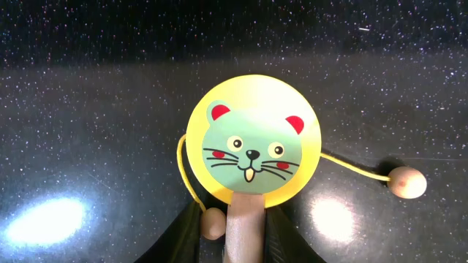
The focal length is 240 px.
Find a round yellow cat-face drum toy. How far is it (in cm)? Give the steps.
Location: (254, 142)
Edge pixels: (186, 141), (320, 141)
Apparent size = 320 - 186 = 134 px
Physical size: about 5.0 cm
Distance from the camera = focal length * physical size / apparent size = 240 * 5.0 / 134 = 9.0 cm
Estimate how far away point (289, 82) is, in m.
0.10
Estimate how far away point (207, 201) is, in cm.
9.9
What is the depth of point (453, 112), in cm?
9.3
